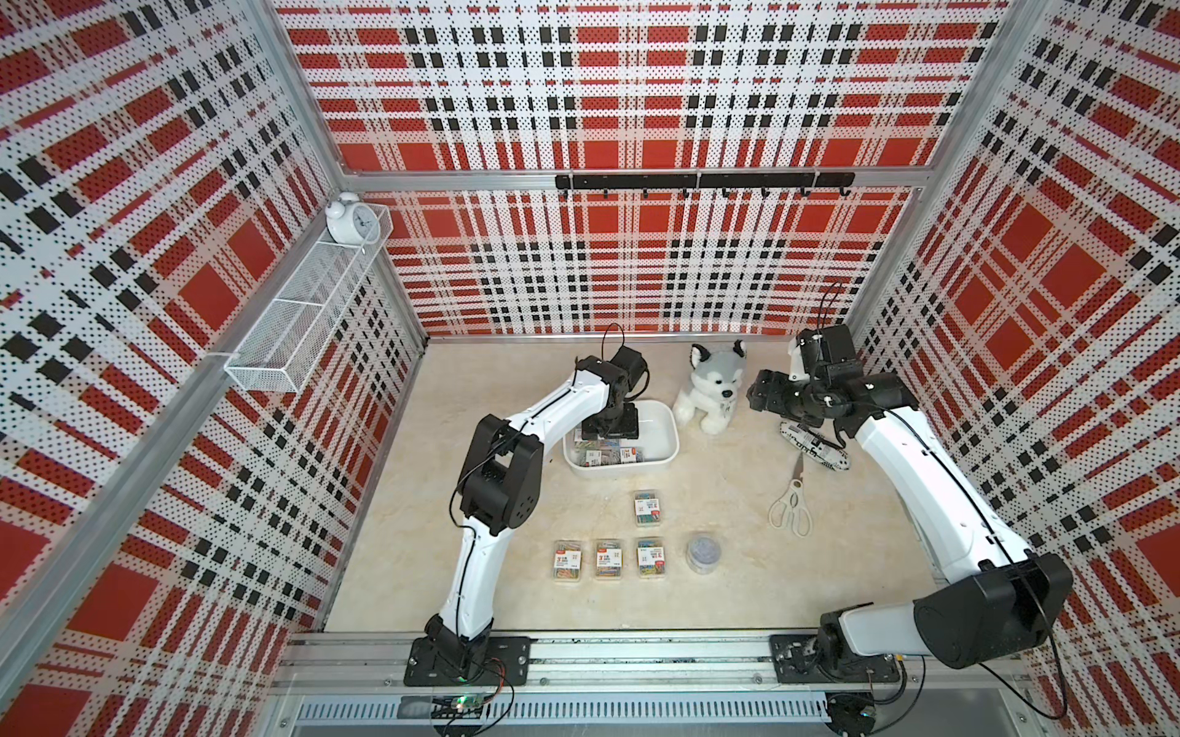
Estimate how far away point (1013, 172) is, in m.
0.76
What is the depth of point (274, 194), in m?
0.75
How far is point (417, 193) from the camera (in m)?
0.95
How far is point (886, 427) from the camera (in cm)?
50.1
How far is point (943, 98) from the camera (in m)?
0.82
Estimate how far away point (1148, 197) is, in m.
0.56
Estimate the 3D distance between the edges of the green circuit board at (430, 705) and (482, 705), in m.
0.10
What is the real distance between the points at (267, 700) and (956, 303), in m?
1.41
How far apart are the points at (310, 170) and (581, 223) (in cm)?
52.7
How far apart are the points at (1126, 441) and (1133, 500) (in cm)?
7.6
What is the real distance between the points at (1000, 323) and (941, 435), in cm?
26.0
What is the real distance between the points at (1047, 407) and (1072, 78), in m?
0.48
